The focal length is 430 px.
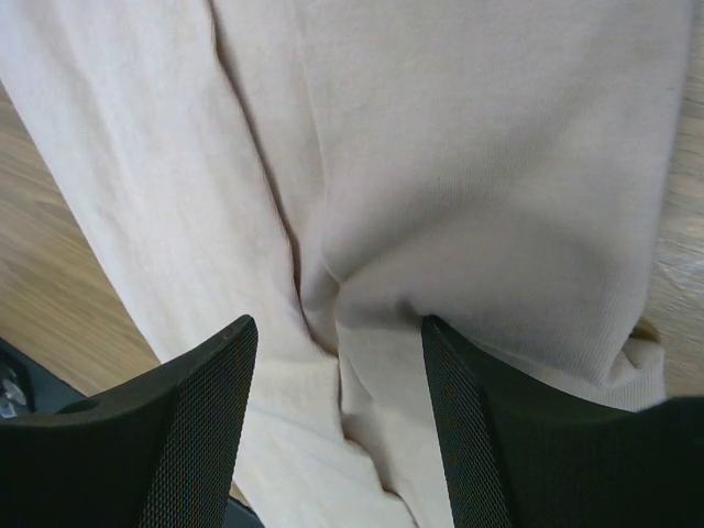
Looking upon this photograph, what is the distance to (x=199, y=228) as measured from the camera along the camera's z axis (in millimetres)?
184

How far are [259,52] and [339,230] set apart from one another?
6.1 centimetres

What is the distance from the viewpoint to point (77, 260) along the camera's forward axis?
0.245 meters

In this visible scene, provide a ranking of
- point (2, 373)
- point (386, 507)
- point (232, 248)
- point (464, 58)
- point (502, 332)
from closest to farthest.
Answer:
1. point (464, 58)
2. point (502, 332)
3. point (232, 248)
4. point (386, 507)
5. point (2, 373)

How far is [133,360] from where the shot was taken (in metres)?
0.272

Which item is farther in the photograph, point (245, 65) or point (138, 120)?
point (138, 120)

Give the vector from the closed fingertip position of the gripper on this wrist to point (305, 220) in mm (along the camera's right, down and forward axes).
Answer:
(-12, -36, 8)

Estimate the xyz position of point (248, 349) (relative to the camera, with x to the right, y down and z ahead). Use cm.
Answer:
(-3.4, 2.6, 13.6)

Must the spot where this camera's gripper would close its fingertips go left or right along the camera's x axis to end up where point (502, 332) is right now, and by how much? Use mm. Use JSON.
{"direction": "right", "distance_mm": 52}

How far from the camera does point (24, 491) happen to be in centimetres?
5.0

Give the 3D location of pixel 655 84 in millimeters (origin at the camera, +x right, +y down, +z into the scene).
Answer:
(64, -39, 90)

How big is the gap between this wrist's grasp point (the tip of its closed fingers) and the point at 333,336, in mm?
29

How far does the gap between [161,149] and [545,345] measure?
15.9 centimetres

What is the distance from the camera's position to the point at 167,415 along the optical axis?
0.258 feet

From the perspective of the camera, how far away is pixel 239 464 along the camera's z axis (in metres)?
0.271

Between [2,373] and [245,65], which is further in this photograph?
[2,373]

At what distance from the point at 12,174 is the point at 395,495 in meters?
0.265

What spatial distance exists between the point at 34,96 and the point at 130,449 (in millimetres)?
200

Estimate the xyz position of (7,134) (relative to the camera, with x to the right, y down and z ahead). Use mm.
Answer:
(-178, -67, 218)

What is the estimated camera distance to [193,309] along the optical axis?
214 millimetres

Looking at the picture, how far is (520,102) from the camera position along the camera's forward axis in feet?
0.338

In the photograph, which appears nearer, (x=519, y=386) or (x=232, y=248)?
(x=519, y=386)

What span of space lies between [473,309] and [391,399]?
6.3cm

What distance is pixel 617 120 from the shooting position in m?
0.096

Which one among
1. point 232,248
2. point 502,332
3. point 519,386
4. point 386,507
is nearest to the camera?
point 519,386

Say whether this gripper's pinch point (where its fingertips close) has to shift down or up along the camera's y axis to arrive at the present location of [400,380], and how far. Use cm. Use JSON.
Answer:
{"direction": "down", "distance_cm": 2.4}

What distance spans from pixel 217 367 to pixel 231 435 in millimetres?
24
